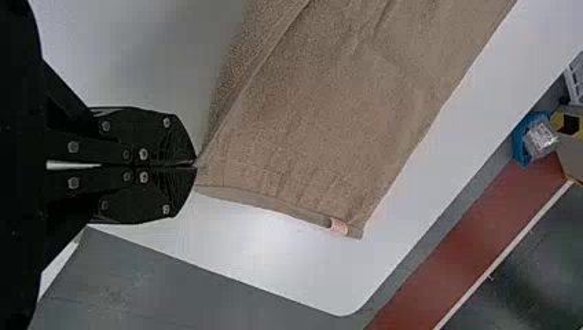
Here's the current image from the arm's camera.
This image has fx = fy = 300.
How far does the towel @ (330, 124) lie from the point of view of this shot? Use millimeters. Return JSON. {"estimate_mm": 338}
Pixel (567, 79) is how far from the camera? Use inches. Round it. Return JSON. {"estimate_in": 68}
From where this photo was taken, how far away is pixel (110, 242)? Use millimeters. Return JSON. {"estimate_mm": 1138}
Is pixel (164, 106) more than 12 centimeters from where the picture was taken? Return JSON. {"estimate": true}
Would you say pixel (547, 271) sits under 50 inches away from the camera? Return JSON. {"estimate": false}
